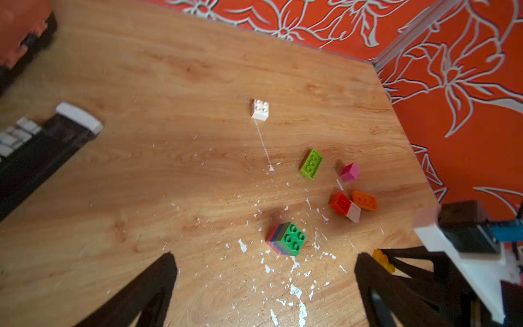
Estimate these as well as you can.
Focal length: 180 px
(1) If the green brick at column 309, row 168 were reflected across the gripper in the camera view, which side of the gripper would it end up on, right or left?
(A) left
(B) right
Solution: (A)
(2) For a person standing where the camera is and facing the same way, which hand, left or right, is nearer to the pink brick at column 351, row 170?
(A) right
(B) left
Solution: (A)
